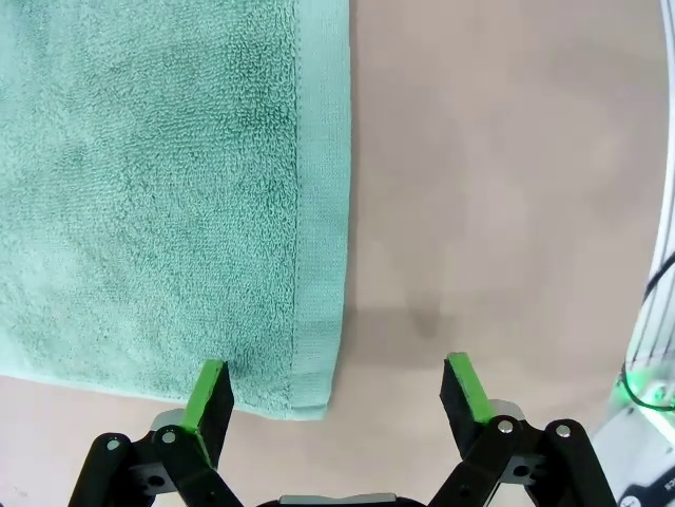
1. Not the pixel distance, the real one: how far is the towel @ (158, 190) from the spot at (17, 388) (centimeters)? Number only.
18.7
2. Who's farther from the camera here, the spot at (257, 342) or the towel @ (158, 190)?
spot at (257, 342)
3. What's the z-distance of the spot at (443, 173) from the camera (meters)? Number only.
0.131
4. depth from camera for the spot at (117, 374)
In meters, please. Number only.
0.167
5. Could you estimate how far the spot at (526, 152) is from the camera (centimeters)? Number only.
12.7
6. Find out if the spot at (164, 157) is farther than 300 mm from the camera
no
